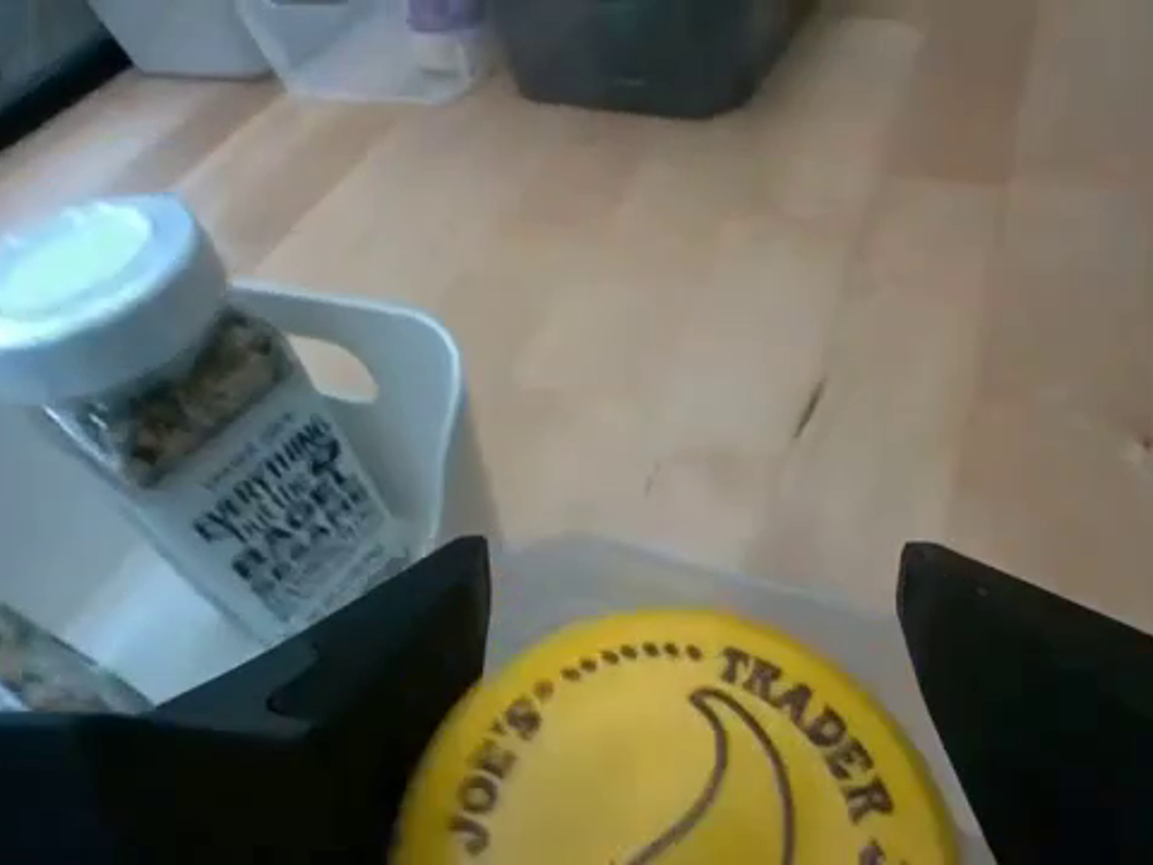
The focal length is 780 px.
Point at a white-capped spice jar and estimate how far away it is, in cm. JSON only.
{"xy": [94, 325], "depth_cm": 12.6}
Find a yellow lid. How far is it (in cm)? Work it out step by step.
Location: (671, 743)
Edge pixels: (435, 738), (904, 738)
Apparent size = 904 − 435 = 469 px
True size ≈ 4.3 cm
Depth = focal length × true size ÷ apparent size = 780 × 4.3 ÷ 469 = 7.2 cm
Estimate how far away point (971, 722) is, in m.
0.09
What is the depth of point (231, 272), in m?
0.32
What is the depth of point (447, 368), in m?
0.16
